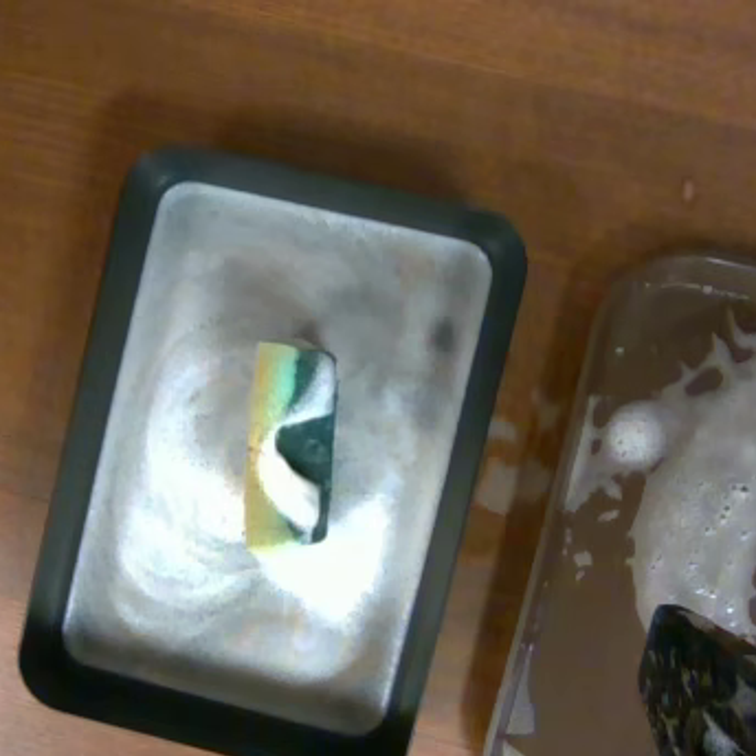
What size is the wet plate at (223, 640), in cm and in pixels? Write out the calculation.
Physical size: about 27.8 cm
Edges: (197, 743), (337, 182)
Apparent size = sqrt((337 - 197)^2 + (743 - 182)^2) = 578 px
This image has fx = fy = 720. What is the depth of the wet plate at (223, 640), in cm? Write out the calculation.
Depth = focal length * physical size / apparent size = 720 * 27.8 / 578 = 34.6 cm
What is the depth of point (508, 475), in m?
0.358
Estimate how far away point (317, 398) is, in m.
0.318
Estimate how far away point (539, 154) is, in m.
0.355
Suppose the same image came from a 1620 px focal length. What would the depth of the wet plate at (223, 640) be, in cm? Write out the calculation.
Depth = focal length * physical size / apparent size = 1620 * 27.8 / 578 = 77.9 cm
